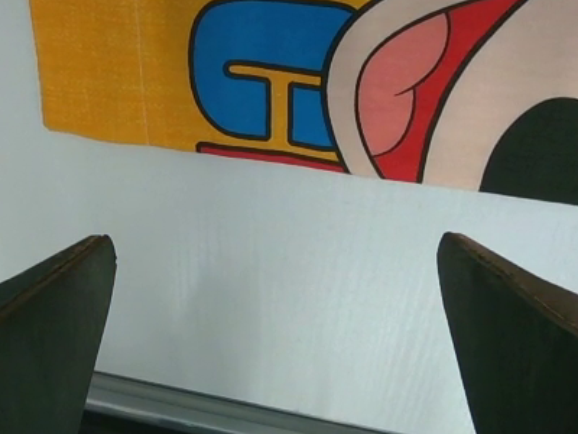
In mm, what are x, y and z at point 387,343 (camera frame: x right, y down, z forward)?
(48, 62, 283)

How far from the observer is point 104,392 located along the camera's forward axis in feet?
1.140

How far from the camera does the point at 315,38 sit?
206 millimetres

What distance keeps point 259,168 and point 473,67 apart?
0.095 metres

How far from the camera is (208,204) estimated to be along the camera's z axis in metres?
0.257

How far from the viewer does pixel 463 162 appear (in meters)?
0.223

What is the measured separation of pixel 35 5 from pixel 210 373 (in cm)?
20.9

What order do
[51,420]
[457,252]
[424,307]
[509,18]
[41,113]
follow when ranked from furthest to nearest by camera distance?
1. [424,307]
2. [41,113]
3. [509,18]
4. [457,252]
5. [51,420]

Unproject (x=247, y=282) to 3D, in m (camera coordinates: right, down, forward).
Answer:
(-0.020, 0.032, 0.278)

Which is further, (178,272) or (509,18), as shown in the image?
(178,272)

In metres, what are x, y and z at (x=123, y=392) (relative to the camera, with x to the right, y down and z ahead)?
(-0.101, 0.106, 0.347)

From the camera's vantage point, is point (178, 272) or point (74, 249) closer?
point (74, 249)

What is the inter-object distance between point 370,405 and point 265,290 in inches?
3.58

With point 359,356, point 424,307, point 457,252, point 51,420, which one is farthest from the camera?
point 359,356

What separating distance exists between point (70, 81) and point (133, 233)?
0.259ft

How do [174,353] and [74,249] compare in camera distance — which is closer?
[74,249]

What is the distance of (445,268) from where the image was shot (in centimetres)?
14.6

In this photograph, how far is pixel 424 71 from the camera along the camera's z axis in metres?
0.206

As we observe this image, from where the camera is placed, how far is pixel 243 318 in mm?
293

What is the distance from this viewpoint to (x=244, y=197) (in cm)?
25.1

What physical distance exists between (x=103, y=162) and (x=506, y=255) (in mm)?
182

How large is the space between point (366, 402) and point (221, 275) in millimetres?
107

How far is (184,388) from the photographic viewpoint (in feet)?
1.089
